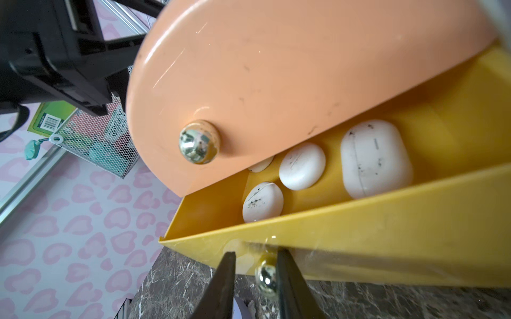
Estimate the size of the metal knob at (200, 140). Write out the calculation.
Physical size ≈ 2.2 cm
Edges: (184, 157), (214, 127)
Apparent size = √((214 - 184)² + (157 - 127)²) = 42 px
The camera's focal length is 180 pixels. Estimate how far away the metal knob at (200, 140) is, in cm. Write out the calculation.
Depth = focal length × physical size / apparent size = 180 × 2.2 / 42 = 9.4 cm
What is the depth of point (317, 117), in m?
0.076
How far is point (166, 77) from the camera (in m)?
0.084
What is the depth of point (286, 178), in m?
0.170
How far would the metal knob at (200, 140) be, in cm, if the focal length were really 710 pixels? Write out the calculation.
Depth = focal length × physical size / apparent size = 710 × 2.2 / 42 = 37.2 cm
